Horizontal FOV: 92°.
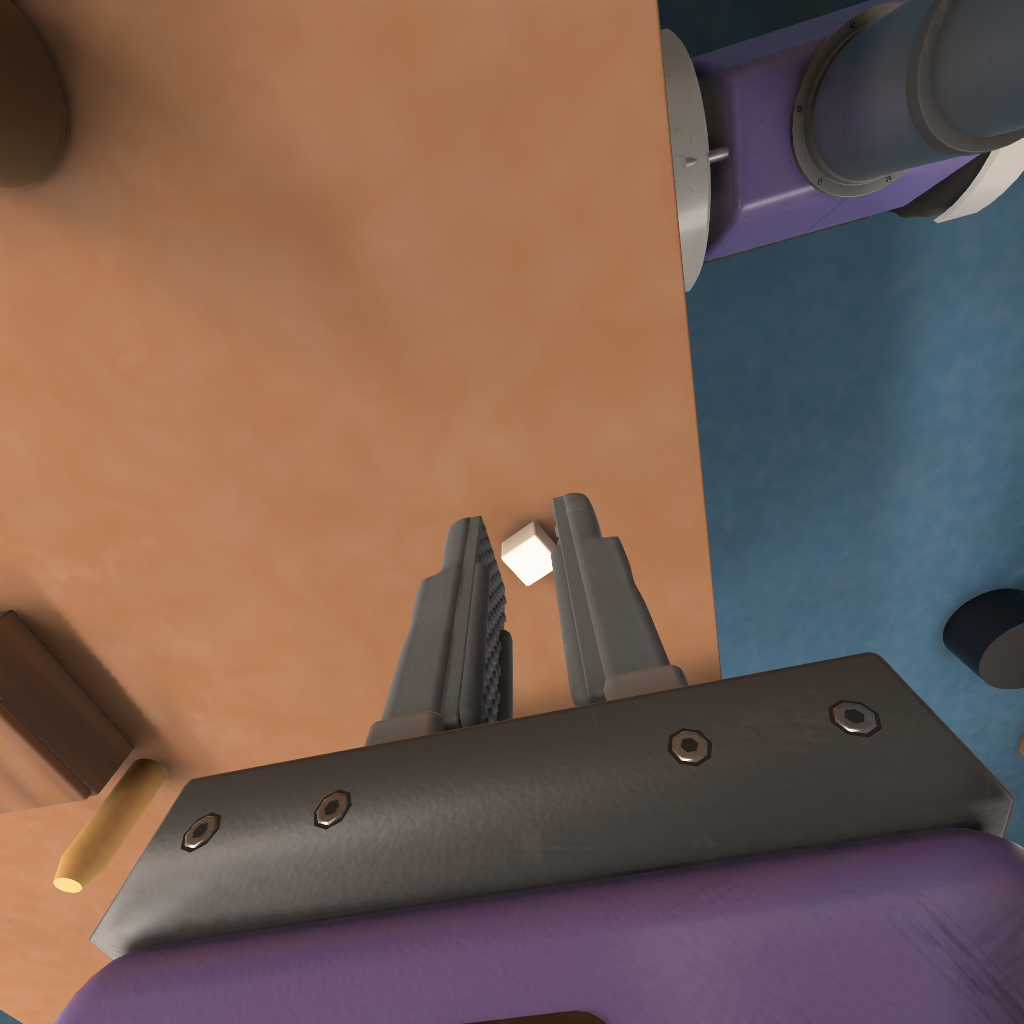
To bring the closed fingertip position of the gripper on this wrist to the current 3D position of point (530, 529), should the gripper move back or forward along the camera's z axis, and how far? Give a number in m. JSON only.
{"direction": "forward", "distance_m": 0.180}

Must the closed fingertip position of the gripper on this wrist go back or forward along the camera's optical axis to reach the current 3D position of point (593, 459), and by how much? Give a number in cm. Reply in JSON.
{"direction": "forward", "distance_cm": 16.9}

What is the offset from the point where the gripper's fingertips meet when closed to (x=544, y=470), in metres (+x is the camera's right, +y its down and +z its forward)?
(0.017, -0.037, 0.173)

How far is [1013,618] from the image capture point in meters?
1.34

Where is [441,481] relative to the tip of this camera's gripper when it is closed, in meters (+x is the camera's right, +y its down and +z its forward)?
(-0.052, -0.030, 0.176)

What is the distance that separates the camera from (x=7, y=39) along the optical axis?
210 millimetres

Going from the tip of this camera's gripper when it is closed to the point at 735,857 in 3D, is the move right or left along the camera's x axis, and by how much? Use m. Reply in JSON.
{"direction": "right", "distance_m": 0.017}

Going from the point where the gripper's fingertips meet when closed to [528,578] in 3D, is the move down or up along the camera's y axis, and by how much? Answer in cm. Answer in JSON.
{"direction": "down", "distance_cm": 3.5}

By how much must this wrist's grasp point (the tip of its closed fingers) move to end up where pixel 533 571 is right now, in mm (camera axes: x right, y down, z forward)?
(10, 30, 182)

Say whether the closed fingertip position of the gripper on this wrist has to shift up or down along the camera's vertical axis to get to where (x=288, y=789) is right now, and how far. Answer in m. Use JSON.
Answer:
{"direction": "down", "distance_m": 0.026}

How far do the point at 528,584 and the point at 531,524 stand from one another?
1.62 inches

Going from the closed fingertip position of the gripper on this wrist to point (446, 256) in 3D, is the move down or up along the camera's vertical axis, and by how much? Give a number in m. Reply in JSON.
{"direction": "up", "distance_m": 0.149}

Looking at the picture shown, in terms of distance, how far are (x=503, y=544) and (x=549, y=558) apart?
3.5 cm

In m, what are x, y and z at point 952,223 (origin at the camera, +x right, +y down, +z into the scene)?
(0.905, -0.593, 1.018)

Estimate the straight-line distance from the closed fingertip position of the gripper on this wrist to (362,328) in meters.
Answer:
0.20

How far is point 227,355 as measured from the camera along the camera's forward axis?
11.53 inches

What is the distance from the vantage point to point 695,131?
0.66 meters

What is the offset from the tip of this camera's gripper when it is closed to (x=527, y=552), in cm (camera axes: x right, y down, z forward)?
(0.6, 1.7, 17.5)

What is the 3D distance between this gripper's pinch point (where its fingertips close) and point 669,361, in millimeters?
195

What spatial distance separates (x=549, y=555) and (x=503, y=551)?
0.103 feet
